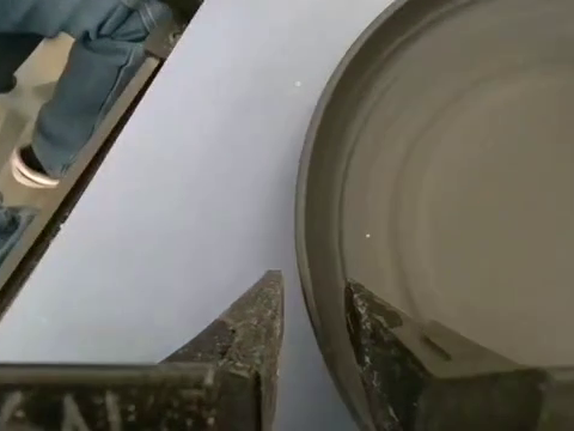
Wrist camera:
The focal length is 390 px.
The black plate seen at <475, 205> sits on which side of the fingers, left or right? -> Going by the photo, right.
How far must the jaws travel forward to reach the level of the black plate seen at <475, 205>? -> 23 mm in the pointing direction.
